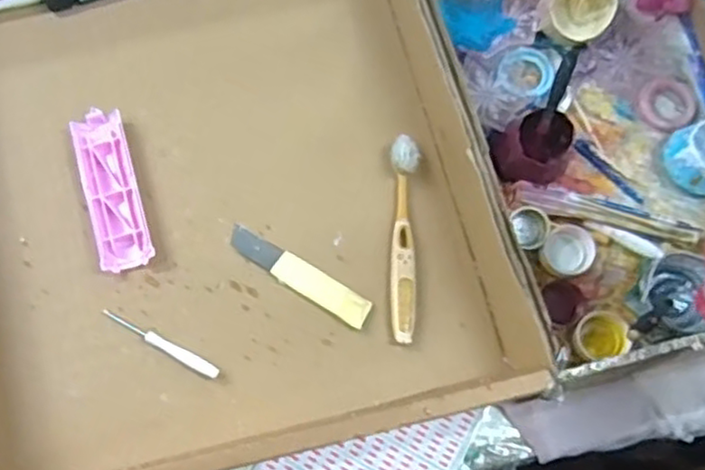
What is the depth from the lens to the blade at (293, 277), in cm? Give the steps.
Edge pixels: (231, 234), (367, 319)
Real span across the view ~ 10.3 cm
Span in pixels = sqrt((367 - 231)**2 + (319 - 234)**2) = 160 px
Focal length ~ 680 px
Depth = focal length * real span / span in pixels = 680 * 10.3 / 160 = 43.8 cm
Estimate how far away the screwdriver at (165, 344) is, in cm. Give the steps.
Edge pixels: (103, 309), (219, 377)
Real span across the view ~ 8.5 cm
Span in pixels = sqrt((219 - 103)**2 + (377 - 309)**2) = 134 px
Depth = focal length * real span / span in pixels = 680 * 8.5 / 134 = 43.1 cm
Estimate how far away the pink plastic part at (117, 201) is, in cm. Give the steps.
Edge pixels: (94, 107), (131, 270)
Real span across the view ~ 11.2 cm
Span in pixels = sqrt((131 - 94)**2 + (270 - 107)**2) = 167 px
Depth = focal length * real span / span in pixels = 680 * 11.2 / 167 = 45.6 cm
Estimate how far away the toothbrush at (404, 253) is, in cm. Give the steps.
Edge pixels: (406, 134), (403, 346)
Real span across the view ~ 13.8 cm
Span in pixels = sqrt((406 - 403)**2 + (346 - 134)**2) = 212 px
Depth = focal length * real span / span in pixels = 680 * 13.8 / 212 = 44.3 cm
